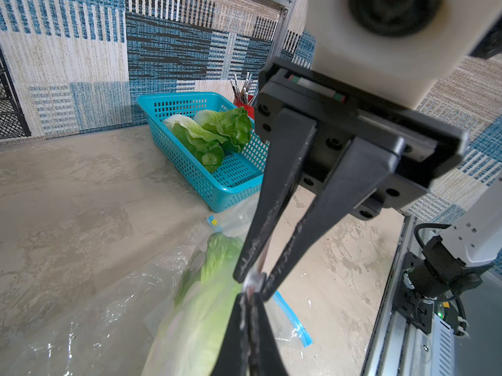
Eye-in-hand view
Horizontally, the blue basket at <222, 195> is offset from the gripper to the left.
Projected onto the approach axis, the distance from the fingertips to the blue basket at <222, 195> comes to 28 centimetres.
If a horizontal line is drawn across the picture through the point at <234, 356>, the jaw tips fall above it.
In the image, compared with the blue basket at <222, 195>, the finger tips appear lower.
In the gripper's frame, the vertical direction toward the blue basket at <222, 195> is down.
